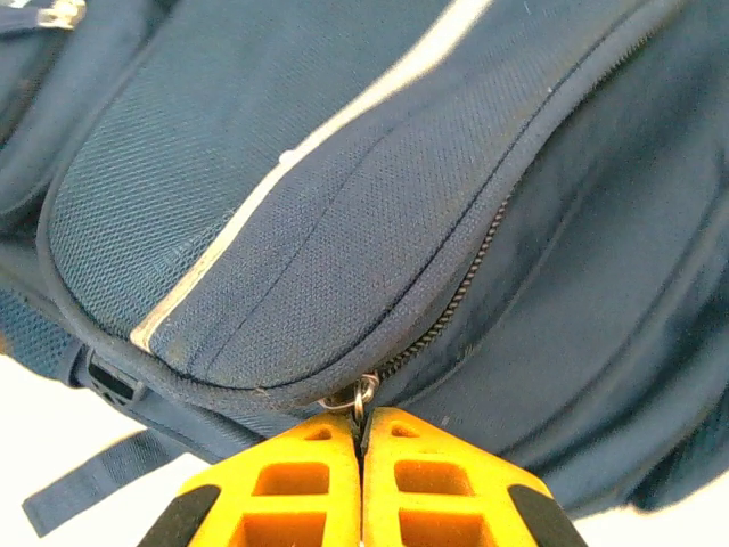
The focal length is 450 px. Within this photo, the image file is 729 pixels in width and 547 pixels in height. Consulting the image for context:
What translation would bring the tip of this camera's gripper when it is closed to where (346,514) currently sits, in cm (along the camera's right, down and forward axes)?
(-0.4, -0.5, -3.7)

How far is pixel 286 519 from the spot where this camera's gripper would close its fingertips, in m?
0.04

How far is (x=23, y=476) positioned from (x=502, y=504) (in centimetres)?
30.3

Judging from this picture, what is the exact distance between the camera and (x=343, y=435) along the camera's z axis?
7.8 centimetres

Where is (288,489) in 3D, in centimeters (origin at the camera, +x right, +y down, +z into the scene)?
(-1.3, 3.6, 7.3)

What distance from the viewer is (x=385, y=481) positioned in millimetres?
64

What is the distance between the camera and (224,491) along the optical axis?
6.1 centimetres

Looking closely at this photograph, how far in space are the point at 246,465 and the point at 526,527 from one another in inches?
1.61

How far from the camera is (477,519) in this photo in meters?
0.06

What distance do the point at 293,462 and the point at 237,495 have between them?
1.2 centimetres

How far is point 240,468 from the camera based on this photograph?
67 mm

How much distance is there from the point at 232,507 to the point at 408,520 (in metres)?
0.02

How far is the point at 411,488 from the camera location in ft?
0.24

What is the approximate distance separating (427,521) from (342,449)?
19mm

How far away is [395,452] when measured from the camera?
72mm

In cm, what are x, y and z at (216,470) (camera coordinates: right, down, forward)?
(-2.3, 3.0, 6.7)

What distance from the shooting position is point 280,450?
73 millimetres

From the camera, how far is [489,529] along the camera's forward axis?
0.06 metres

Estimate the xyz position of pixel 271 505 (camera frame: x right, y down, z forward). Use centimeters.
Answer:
(-1.3, 3.1, 5.9)
